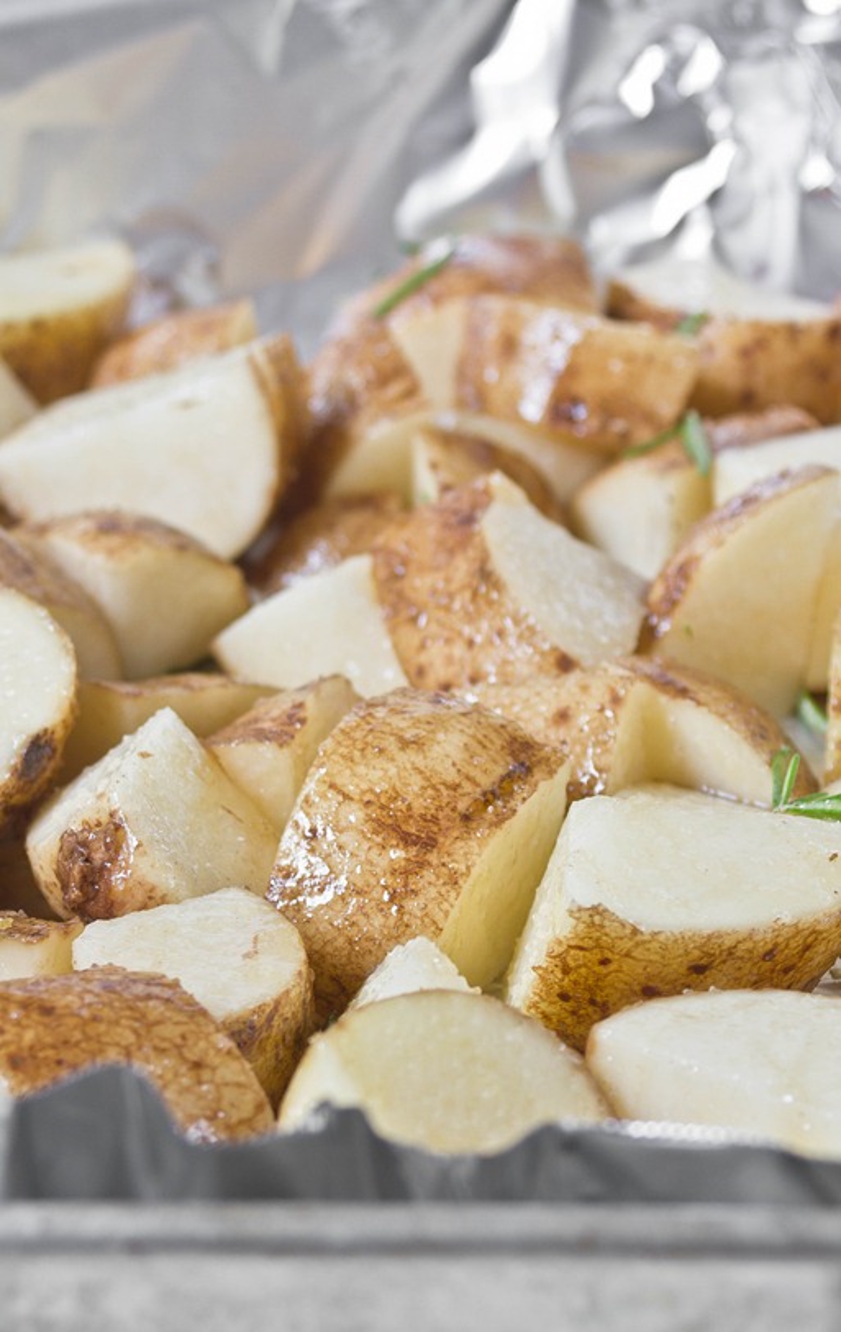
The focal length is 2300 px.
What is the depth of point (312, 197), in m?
0.53
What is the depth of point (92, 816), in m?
0.30
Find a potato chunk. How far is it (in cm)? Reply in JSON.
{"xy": [443, 1073], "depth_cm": 25.3}
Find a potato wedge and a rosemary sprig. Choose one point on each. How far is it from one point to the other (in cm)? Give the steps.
Potato wedge: pixel (646, 729), depth ≈ 31.9 cm
Rosemary sprig: pixel (686, 438), depth ≈ 39.5 cm
Difference across the image ≈ 5.0 cm
Depth difference = 39.5 - 31.9 = 7.6 cm
Total distance = √(difference across the image² + depth difference²) = √(5.0² + 7.6²) = 9.1 cm
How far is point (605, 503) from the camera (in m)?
0.40
